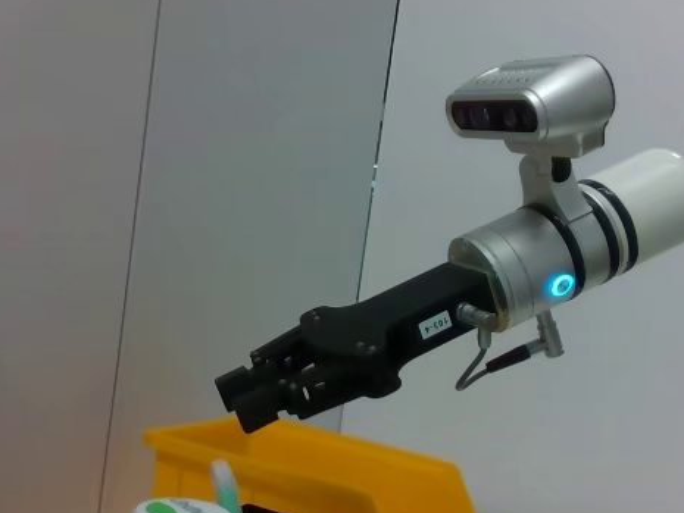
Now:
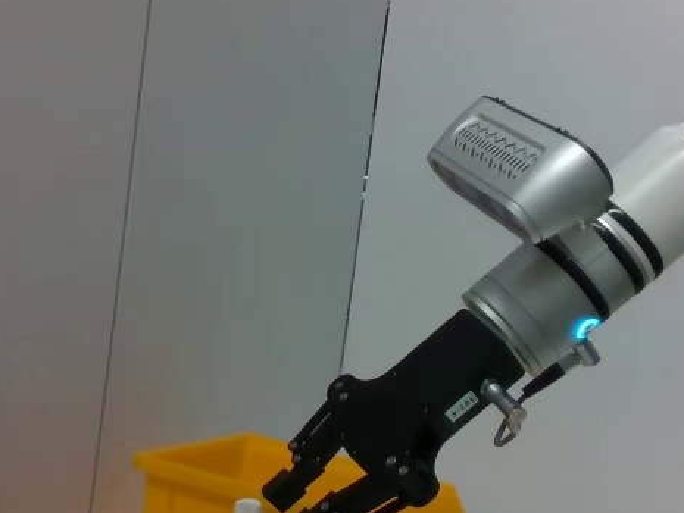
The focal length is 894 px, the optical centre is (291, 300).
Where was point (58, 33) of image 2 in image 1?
[70, 19]
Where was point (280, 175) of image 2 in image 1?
[288, 161]
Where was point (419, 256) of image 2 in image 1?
[427, 242]
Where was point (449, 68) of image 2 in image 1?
[457, 55]
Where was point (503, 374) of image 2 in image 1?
moved
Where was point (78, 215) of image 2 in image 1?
[90, 198]
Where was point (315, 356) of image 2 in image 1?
hidden
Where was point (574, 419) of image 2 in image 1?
[579, 404]
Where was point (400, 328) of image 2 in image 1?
hidden
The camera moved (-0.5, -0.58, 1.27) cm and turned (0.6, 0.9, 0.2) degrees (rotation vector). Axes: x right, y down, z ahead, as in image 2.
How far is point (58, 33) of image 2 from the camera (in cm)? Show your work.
In image 1: (70, 19)
Lens distortion: small
Without the rotation = (70, 19) rotated by (-0.6, -0.9, -0.2) degrees = (55, 29)
Disparity in y = 29 - 33 = -4 px, too small to triangulate
Depth ≈ 56.4 cm
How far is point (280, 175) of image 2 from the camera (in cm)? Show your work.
In image 1: (288, 161)
Lens distortion: small
Without the rotation = (288, 161) rotated by (-0.6, -0.9, -0.2) degrees = (274, 171)
Disparity in x = 274 - 280 = -6 px, too small to triangulate
Depth ≈ 82.6 cm
